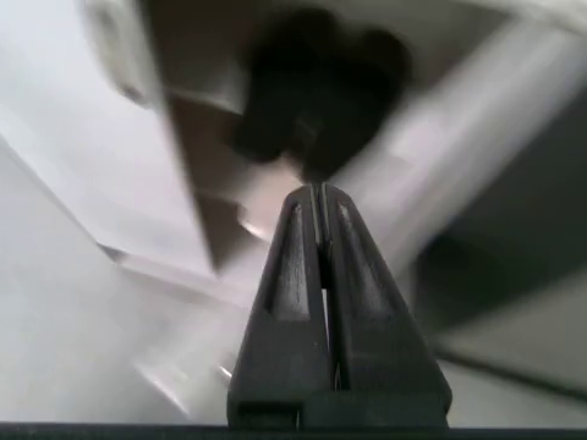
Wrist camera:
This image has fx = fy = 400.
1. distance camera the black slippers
469mm
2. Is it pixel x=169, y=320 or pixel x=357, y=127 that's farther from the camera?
pixel x=169, y=320
